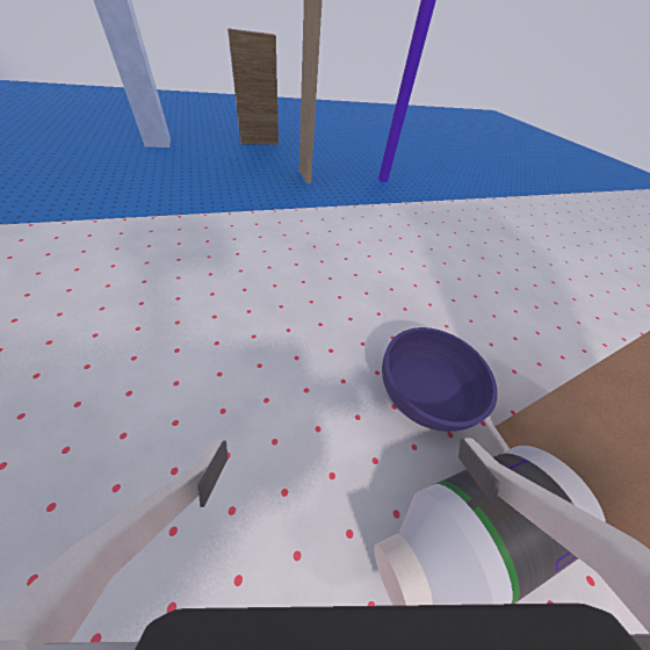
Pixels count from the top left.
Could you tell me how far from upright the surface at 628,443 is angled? Approximately 0 degrees.
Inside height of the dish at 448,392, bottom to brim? Approximately 1 inch.
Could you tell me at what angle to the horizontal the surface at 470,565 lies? Approximately 35 degrees.
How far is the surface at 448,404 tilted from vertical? Approximately 90 degrees.
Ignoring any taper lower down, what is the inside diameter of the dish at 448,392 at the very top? Approximately 3 inches.
